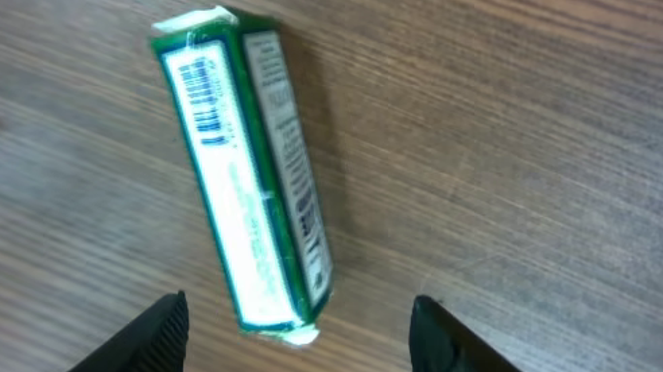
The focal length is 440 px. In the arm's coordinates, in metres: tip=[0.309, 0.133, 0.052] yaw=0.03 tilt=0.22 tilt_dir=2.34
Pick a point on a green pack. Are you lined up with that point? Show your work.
Green pack: pixel (216, 46)
Spot straight below the gripper: (319, 229)
Error right in the image ≈ -0.026 m
Error up in the image ≈ 0.056 m
Image right, in the arm's axes = (cos(yaw), sin(yaw)) = (cos(0.03), sin(0.03)) = (1.000, 0.030)
Image up, in the arm's axes = (-sin(yaw), cos(yaw)) = (-0.030, 1.000)
Move = error right × image right + error up × image up = -0.026 × (1.000, 0.030) + 0.056 × (-0.030, 1.000) = (-0.028, 0.055) m
New position = tip + move = (0.309, 0.133) + (-0.028, 0.055) = (0.281, 0.188) m
Distance to move = √((-0.028)² + 0.055²) = 0.062 m
Lined up (within 0.02 m)? 0.062 ≥ 0.02, so no
